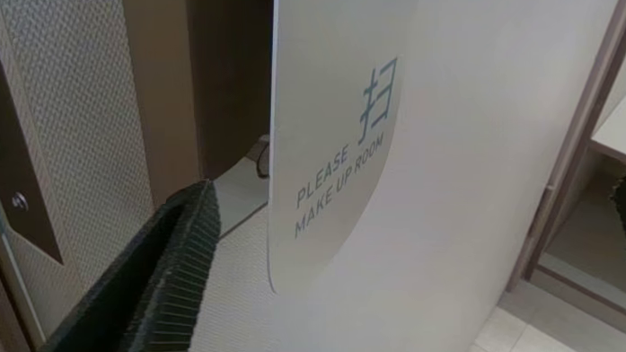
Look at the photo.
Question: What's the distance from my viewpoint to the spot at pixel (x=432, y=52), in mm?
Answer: 391 mm.

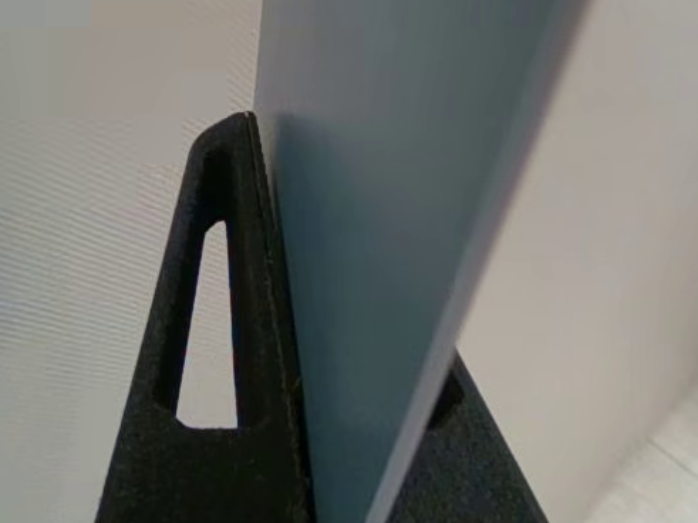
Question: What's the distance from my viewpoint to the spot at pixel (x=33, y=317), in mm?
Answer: 265 mm.

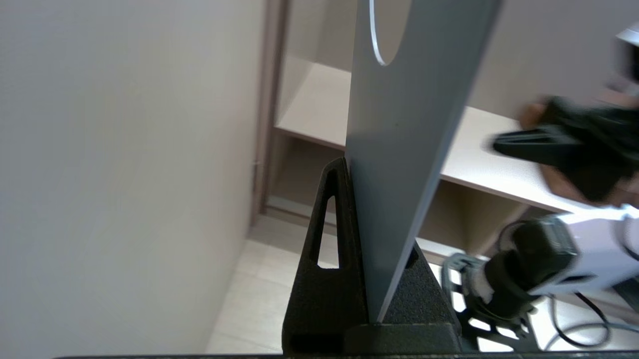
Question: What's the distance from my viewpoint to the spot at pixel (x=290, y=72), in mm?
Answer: 899 mm.

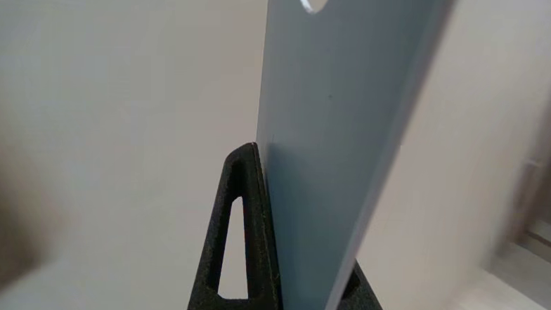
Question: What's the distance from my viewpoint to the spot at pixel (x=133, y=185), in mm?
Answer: 321 mm.

